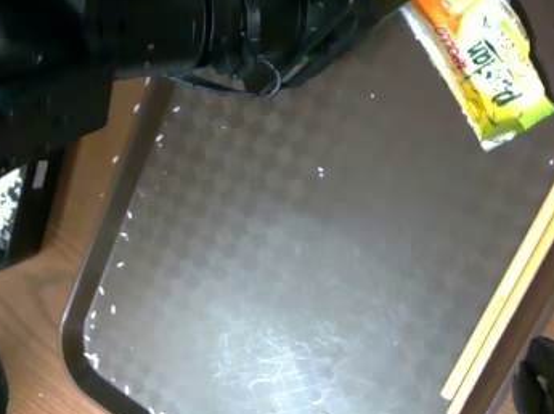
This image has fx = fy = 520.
Moving the green-yellow snack wrapper which way, left or right, would make it more off-centre in the picture?
Answer:
Right.
If I tell the robot to shift its gripper rightward in the camera frame, will that help it reach the green-yellow snack wrapper?
Answer:
Yes.
